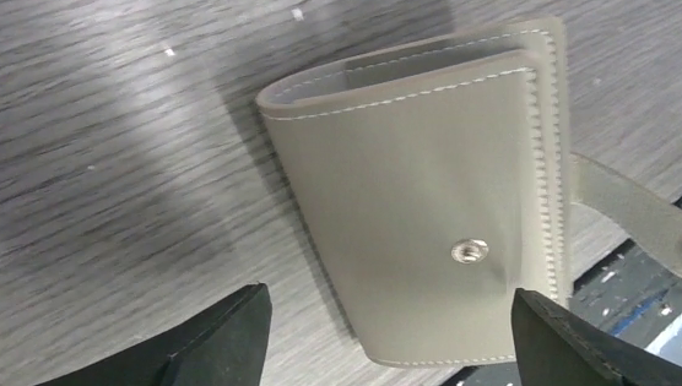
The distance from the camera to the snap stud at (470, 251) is 0.14 meters.
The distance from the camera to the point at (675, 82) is 0.26 meters.
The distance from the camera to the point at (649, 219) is 0.14 meters.
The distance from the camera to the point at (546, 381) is 0.11 meters.
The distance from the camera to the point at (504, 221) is 0.14 meters.
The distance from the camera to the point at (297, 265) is 0.17 meters.
